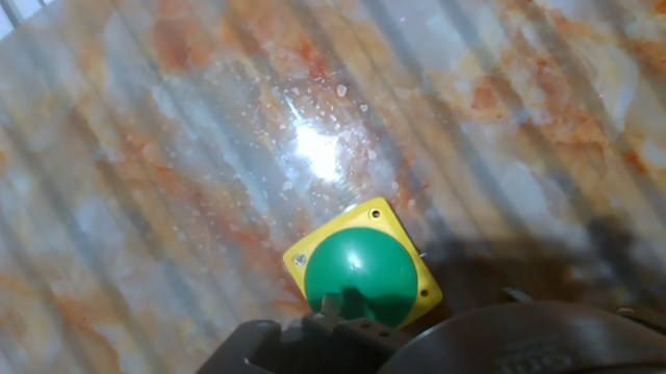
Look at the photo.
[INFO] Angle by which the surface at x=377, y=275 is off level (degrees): 5°
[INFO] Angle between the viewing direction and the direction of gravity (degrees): 4°
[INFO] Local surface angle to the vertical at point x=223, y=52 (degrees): 90°
